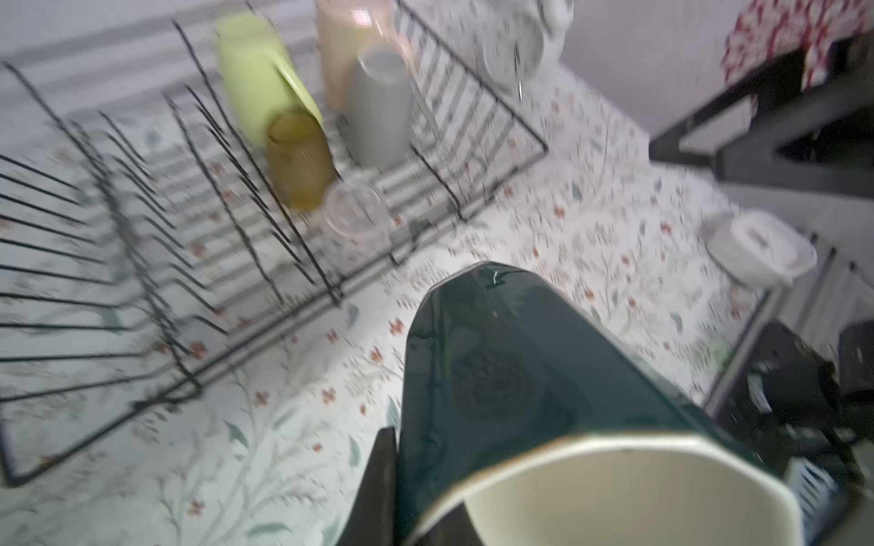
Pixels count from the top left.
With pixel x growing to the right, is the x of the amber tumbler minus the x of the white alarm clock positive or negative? negative
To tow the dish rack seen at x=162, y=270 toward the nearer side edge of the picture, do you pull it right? no
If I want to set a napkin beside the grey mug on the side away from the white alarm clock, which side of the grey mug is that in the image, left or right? left
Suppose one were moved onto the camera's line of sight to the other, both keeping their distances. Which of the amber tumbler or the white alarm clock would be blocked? the white alarm clock
